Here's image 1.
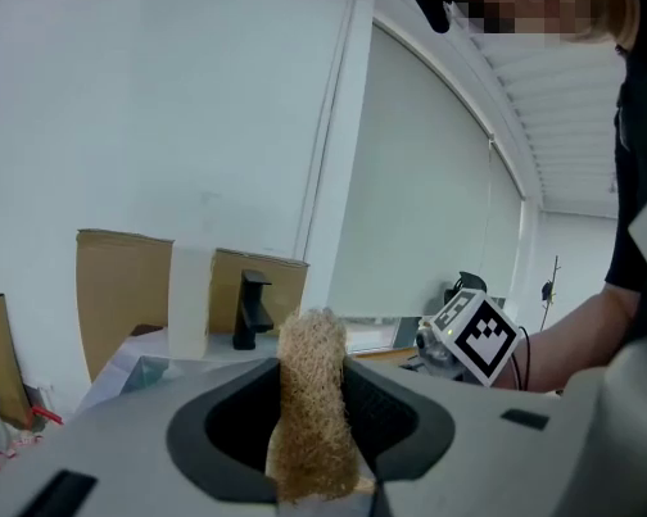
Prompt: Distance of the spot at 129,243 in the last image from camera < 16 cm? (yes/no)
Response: no

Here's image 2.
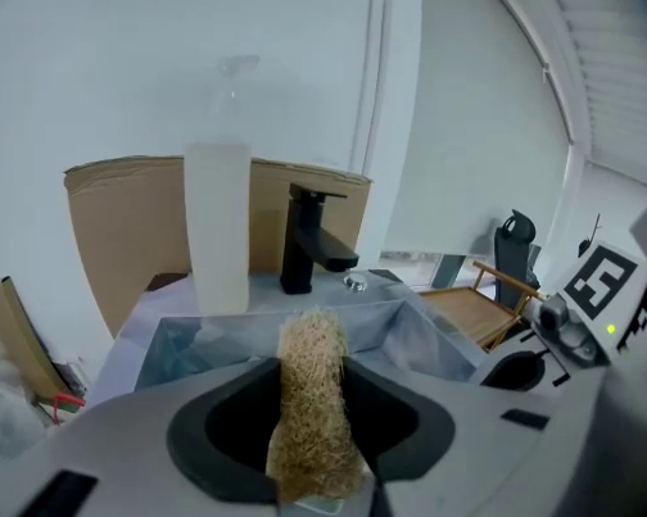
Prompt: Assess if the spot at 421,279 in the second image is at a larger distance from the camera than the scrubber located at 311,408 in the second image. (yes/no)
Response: yes

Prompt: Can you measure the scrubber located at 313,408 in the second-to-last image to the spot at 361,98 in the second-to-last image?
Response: 79.7 cm

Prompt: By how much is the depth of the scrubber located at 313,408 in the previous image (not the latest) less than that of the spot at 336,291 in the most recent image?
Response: 27.0 cm

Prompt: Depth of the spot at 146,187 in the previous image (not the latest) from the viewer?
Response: 34.3 cm

